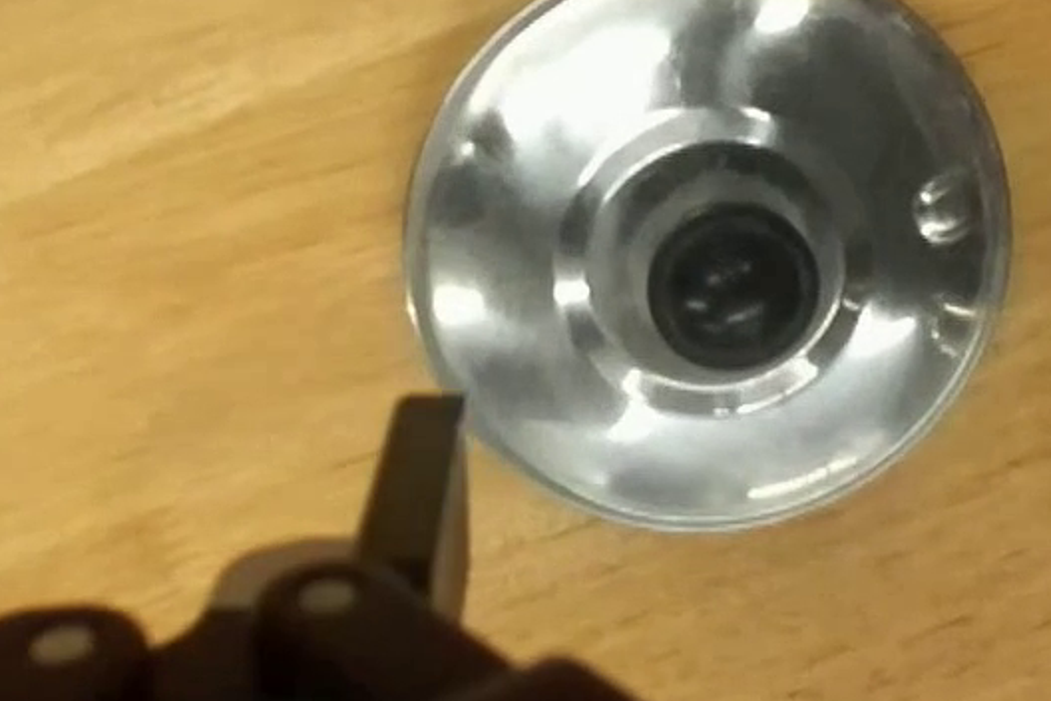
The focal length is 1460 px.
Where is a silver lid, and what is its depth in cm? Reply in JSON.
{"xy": [711, 180], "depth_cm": 21.6}
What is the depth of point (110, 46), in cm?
22.5
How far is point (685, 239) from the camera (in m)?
0.211
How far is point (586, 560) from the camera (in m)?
0.254
